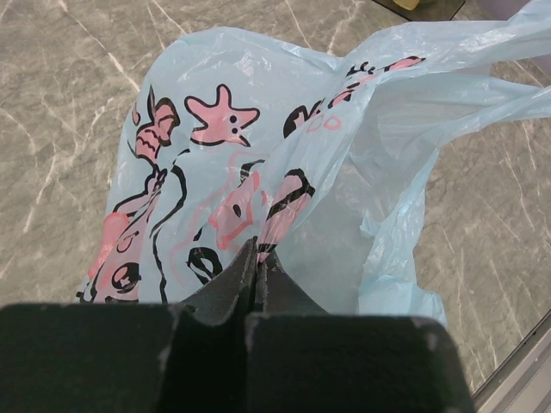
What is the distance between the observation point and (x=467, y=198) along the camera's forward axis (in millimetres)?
437

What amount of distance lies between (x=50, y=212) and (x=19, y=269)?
0.056m

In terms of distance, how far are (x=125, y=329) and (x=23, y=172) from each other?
37.4 centimetres

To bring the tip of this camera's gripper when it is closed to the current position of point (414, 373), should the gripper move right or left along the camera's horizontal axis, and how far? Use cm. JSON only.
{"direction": "right", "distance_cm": 1.8}

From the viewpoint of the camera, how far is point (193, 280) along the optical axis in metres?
0.195

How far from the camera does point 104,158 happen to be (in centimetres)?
34.8

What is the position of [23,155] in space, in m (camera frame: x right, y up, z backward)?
(-0.249, 0.053, -0.330)

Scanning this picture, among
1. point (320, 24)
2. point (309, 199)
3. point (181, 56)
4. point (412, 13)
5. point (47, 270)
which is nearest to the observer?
point (309, 199)

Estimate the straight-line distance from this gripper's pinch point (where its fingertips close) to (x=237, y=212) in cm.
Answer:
3.8

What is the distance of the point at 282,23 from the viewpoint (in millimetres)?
482

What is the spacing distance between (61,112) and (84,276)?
0.596 feet

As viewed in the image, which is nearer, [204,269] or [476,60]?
[476,60]

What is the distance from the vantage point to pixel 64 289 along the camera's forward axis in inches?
11.60

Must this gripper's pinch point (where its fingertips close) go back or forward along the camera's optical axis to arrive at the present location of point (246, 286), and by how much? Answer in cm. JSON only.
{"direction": "back", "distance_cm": 5.6}

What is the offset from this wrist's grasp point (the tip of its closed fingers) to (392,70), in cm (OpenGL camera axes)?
(6.1, 8.2, -0.7)

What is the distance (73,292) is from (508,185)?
0.540 metres

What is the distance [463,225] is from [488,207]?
0.054m

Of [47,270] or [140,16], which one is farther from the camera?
[140,16]

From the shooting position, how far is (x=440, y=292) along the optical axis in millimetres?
376

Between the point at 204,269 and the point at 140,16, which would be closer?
the point at 204,269

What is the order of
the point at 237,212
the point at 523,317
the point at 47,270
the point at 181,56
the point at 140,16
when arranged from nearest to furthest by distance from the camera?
the point at 237,212 < the point at 181,56 < the point at 47,270 < the point at 523,317 < the point at 140,16

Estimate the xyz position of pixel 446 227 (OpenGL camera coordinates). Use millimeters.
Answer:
(211, -23, -411)

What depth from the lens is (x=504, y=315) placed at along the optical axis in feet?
1.260

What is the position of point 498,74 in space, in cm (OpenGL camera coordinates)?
(37.2, 22.3, -55.3)

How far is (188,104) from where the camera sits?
0.251m

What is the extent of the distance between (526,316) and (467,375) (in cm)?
11.5

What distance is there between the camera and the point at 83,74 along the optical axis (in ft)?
1.243
